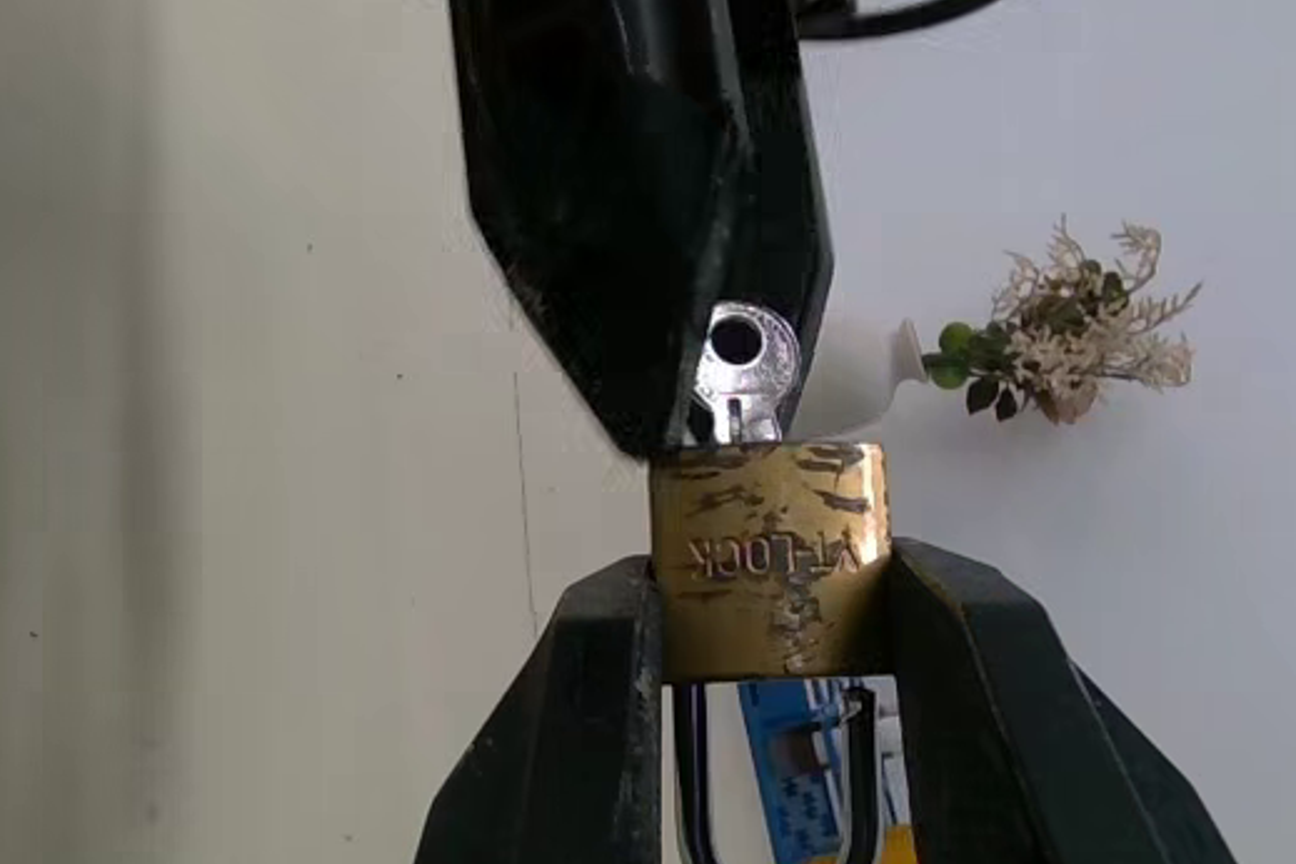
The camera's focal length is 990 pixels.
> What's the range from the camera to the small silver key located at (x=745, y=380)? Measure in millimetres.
103
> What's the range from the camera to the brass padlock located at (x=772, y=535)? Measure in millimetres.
95
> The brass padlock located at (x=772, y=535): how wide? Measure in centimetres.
2.3
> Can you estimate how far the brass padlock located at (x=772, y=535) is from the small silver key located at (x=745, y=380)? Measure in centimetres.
1.8
